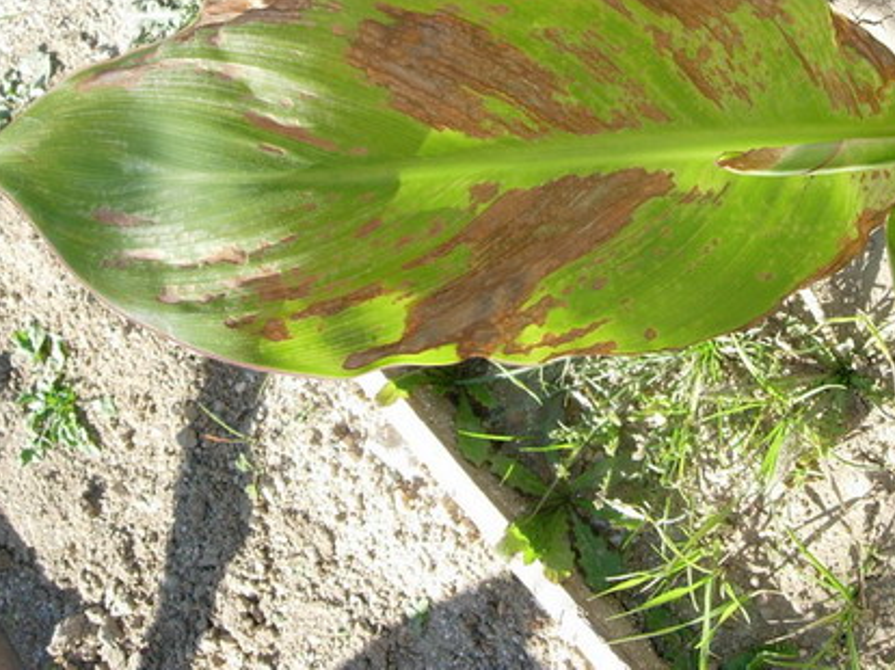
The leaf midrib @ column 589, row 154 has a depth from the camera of 0.67 meters.
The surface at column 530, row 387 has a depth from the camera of 0.95 meters.
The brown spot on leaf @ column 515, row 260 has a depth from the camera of 0.68 meters.
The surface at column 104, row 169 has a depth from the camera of 0.65 meters.
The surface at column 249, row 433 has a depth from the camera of 1.03 meters.
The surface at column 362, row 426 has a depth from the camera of 0.99 meters.
